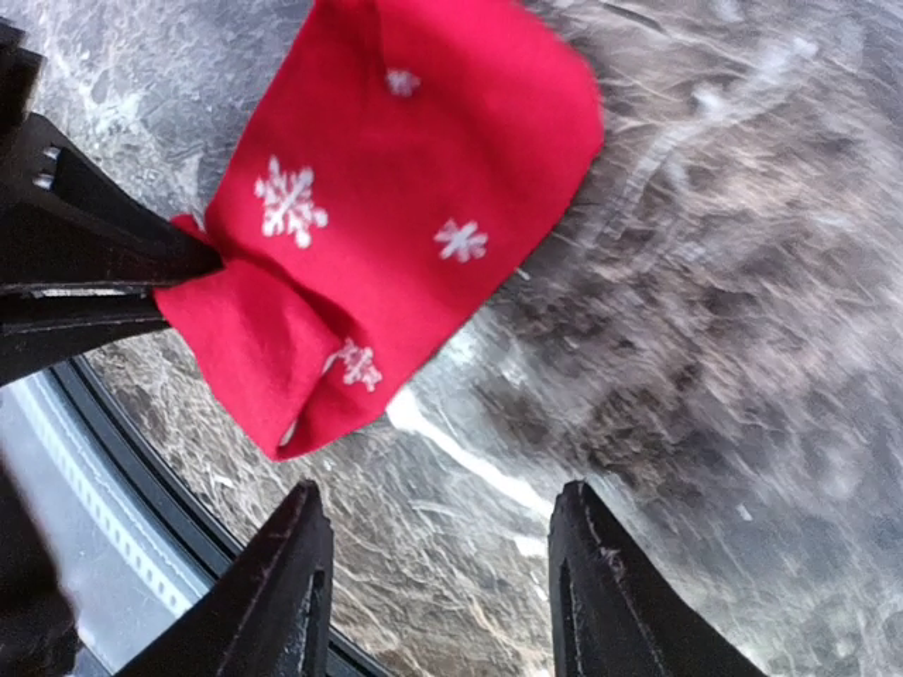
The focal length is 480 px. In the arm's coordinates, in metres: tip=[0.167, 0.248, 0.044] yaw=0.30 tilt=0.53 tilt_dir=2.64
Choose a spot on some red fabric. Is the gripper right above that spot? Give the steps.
Red fabric: at (421, 140)
Going straight down, the gripper lands at: (496, 508)
Error right in the picture ~ -0.013 m
Error up in the picture ~ 0.097 m
Picture right, in the arm's axes = (cos(yaw), sin(yaw)) = (cos(0.30), sin(0.30)) = (0.955, 0.296)
Picture up, in the arm's axes = (-sin(yaw), cos(yaw)) = (-0.296, 0.955)
Move = error right * picture right + error up * picture up = -0.013 * (0.955, 0.296) + 0.097 * (-0.296, 0.955) = (-0.041, 0.089) m
Target = tip + move = (0.167, 0.248) + (-0.041, 0.089) = (0.126, 0.337) m
Distance to move = sqrt((-0.041)**2 + 0.089**2) = 0.098 m
Lined up (within 0.02 m)? 0.098 >= 0.02, so no
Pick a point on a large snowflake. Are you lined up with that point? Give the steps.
Large snowflake: at (289, 210)
Going straight down, the gripper lands at: (496, 508)
Error right in the picture ~ -0.051 m
Error up in the picture ~ 0.084 m
Picture right, in the arm's axes = (cos(yaw), sin(yaw)) = (cos(0.30), sin(0.30)) = (0.955, 0.296)
Picture up, in the arm's axes = (-sin(yaw), cos(yaw)) = (-0.296, 0.955)
Move = error right * picture right + error up * picture up = -0.051 * (0.955, 0.296) + 0.084 * (-0.296, 0.955) = (-0.074, 0.065) m
Target = tip + move = (0.167, 0.248) + (-0.074, 0.065) = (0.093, 0.313) m
Distance to move = sqrt((-0.074)**2 + 0.065**2) = 0.098 m
Lined up (within 0.02 m)? 0.098 >= 0.02, so no
